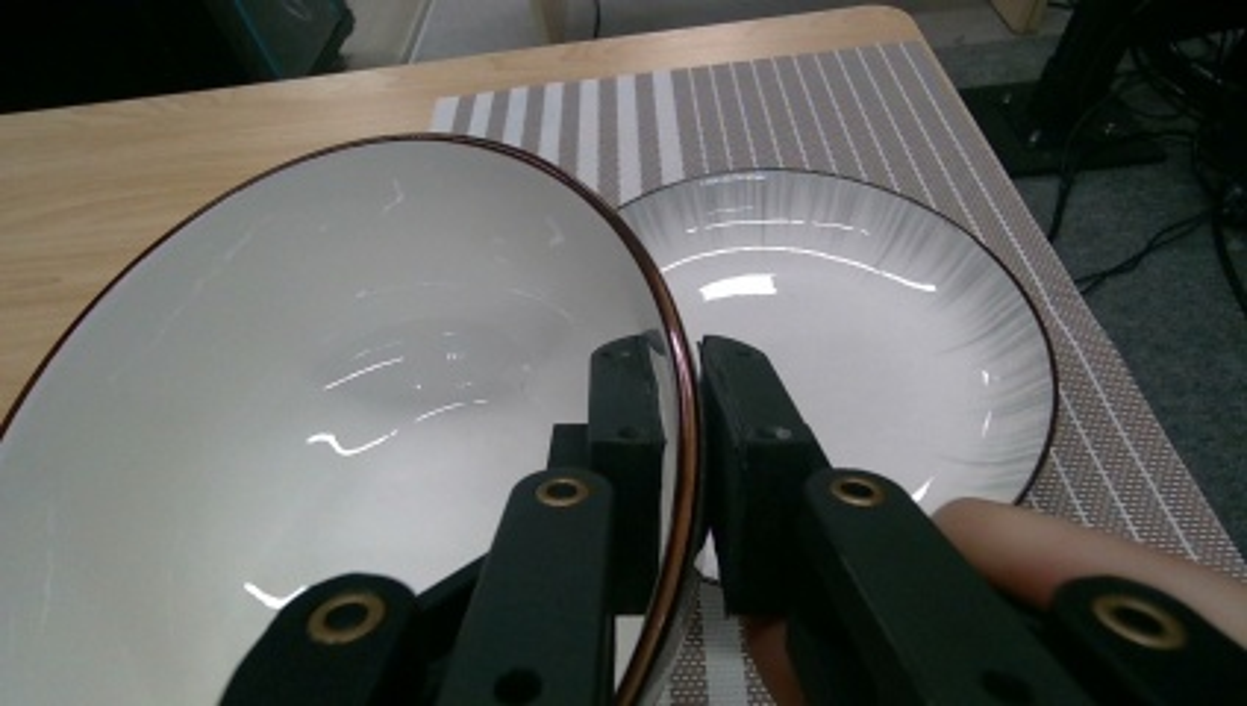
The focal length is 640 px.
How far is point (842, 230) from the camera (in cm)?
27.2
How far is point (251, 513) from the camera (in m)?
0.165
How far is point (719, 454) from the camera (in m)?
0.085
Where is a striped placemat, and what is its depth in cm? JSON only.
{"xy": [854, 113], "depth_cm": 35.1}
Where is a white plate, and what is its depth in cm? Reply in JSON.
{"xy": [813, 266], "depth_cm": 27.2}
